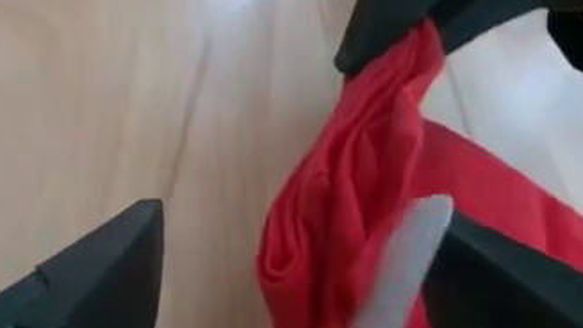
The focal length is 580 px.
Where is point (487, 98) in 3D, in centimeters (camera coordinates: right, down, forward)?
(9.1, -3.1, 27.9)

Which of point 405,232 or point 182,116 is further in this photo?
point 182,116

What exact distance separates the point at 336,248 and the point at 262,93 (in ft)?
0.244

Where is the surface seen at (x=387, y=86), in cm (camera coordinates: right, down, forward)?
(2.5, -2.1, 15.6)

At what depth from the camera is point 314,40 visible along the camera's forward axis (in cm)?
22.8

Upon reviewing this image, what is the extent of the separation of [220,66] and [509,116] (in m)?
0.155

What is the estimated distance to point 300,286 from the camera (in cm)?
12.7

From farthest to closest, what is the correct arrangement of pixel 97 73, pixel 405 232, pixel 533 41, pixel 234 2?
pixel 533 41, pixel 234 2, pixel 97 73, pixel 405 232

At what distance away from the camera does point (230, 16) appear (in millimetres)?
208

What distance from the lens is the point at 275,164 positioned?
0.560ft

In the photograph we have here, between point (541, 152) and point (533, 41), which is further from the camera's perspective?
point (533, 41)

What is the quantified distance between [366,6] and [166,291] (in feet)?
0.322

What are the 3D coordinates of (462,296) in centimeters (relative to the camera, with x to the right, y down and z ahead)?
(2.5, 1.9, 8.9)

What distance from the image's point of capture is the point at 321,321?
0.422 feet

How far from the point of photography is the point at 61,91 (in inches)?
5.66

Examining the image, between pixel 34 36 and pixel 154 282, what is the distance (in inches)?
3.54

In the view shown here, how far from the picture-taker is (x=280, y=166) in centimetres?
17.1

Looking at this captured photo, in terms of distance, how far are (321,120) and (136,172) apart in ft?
0.249

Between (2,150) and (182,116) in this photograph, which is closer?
(2,150)

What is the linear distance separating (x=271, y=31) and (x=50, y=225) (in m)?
0.124

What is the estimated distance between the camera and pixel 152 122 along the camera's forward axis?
15.5 cm

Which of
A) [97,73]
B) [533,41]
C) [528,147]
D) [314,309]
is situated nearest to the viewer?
[314,309]

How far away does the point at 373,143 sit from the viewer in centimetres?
14.7
